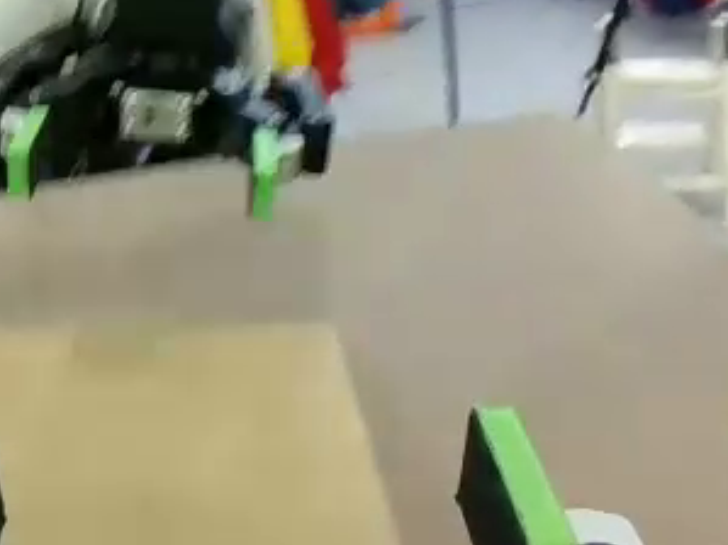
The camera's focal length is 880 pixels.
foreground pick, the surface at (x=658, y=120) vs the surface at (x=152, y=431)	the surface at (x=152, y=431)
foreground pick, the surface at (x=395, y=278) vs the surface at (x=239, y=453)	the surface at (x=239, y=453)
foreground pick, the surface at (x=254, y=426) vs the surface at (x=592, y=298)	the surface at (x=254, y=426)
distance camera to the surface at (x=10, y=300)	0.61 m
